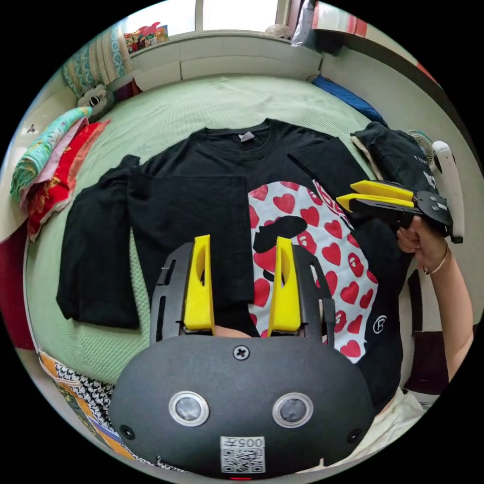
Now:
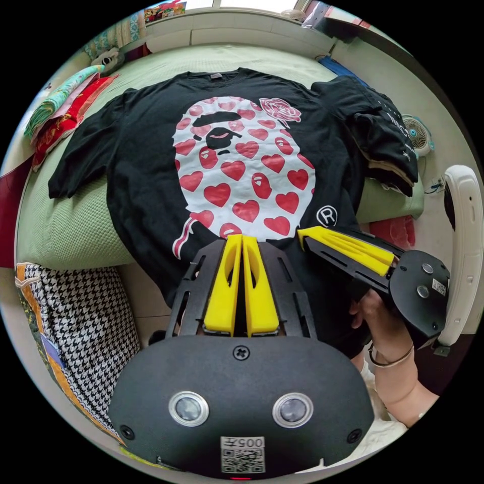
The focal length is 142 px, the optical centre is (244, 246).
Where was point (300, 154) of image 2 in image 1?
[368, 268]
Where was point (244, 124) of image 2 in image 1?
[313, 237]
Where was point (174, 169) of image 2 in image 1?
[251, 325]
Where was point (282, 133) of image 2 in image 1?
[349, 241]
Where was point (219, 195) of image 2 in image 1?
hidden
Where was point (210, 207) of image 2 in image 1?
hidden
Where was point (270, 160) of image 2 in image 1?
[347, 290]
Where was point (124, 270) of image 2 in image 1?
hidden
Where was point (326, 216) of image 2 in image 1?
[383, 326]
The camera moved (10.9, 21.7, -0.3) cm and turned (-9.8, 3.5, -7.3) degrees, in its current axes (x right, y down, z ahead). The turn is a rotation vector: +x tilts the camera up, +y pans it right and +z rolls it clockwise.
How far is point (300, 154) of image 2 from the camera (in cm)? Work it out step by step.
Match in image 1: (368, 268)
Lens distortion: too large to triangulate
Depth by eye ≈ 23.6 cm
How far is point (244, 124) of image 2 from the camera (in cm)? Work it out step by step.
Match in image 1: (313, 237)
Lens distortion: too large to triangulate
Depth by eye ≈ 23.5 cm
